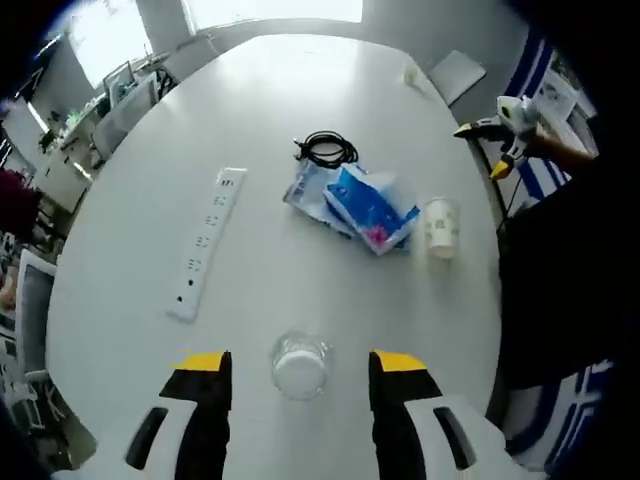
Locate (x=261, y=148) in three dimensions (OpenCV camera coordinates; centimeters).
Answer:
(-10.9, -23.0, 41.6)

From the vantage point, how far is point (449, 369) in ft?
0.850

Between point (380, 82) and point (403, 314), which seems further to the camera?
point (380, 82)

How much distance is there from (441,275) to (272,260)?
0.286m

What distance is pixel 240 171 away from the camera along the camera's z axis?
1.302 ft

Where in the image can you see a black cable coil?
(327, 149)

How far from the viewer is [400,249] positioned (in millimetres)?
331

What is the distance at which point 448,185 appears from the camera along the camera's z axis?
373 mm

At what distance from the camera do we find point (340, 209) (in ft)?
1.078

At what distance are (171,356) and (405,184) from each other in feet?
1.787

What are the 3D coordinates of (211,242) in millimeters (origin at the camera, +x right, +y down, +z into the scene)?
(-178, -20, 348)

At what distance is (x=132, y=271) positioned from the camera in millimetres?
339

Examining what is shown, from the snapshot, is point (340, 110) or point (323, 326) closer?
point (323, 326)

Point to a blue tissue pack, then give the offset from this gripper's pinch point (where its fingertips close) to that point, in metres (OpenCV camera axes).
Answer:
[370,207], offset (0.090, -0.119, 0.179)

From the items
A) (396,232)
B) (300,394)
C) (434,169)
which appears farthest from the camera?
(434,169)

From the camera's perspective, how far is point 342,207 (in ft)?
1.064

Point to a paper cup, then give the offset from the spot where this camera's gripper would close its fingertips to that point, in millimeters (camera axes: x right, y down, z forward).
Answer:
[441, 227], offset (219, -94, 180)

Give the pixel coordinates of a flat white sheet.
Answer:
(457, 75)

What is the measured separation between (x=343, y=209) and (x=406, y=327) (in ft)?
0.686

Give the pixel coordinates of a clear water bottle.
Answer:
[300,366]

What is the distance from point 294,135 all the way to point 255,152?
0.096m

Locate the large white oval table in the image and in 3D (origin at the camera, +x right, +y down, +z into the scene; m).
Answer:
(300, 90), at (-0.033, -0.492, 0.503)

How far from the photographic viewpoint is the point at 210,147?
0.433 meters
